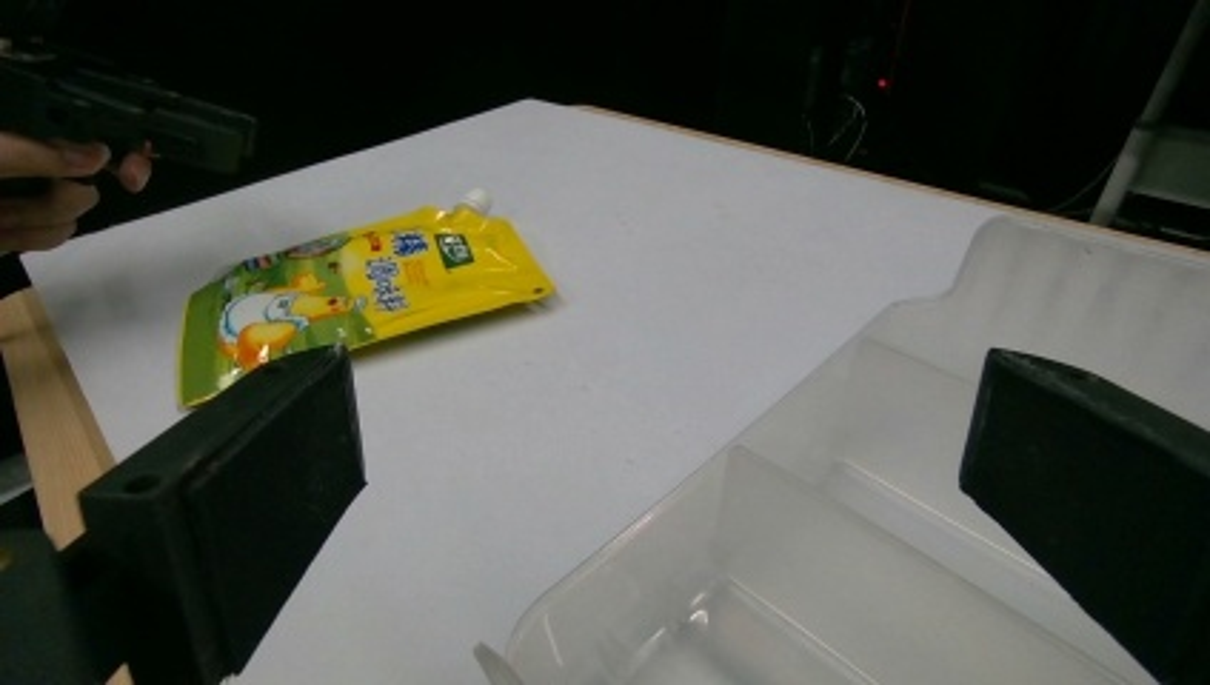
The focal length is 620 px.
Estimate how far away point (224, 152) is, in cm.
33.9
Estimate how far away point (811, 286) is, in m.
0.36
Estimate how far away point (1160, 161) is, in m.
1.32
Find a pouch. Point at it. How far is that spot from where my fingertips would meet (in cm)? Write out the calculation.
Where the fingertips would meet: pixel (653, 378), depth ≈ 11.2 cm
Pouch: pixel (355, 292), depth ≈ 36.4 cm
Forward = object depth − fingertip depth = 36.4 − 11.2 = 25.2 cm
Right of the fingertips ≈ -15.5 cm
Down from the fingertips ≈ -3.6 cm
Distance = √(forward² + right² + down²) = √(25.2² + (-15.5)² + (-3.6)²) = 29.8 cm
